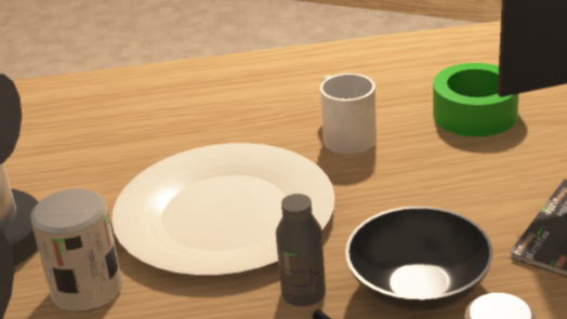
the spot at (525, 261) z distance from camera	1.07 m
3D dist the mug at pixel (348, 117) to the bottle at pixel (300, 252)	0.29 m
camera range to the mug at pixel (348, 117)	1.24 m
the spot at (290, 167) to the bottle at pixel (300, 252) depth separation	0.23 m
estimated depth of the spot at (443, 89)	1.30 m
